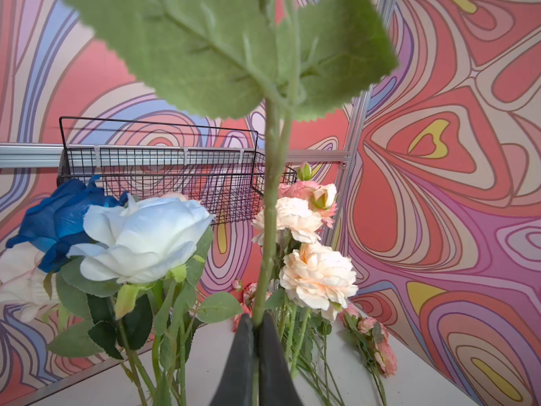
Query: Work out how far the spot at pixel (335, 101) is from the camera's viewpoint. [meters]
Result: The spot at pixel (335, 101) sits about 0.072 meters away.
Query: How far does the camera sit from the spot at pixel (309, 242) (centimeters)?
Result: Maybe 23.4 centimeters.
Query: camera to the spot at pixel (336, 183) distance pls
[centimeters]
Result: Around 85.5 centimeters.
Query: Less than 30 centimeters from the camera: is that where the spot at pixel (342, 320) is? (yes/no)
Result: no
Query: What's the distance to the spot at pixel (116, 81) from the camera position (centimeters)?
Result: About 38.1 centimeters.
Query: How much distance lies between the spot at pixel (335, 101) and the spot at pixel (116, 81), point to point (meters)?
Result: It's about 0.461 meters.
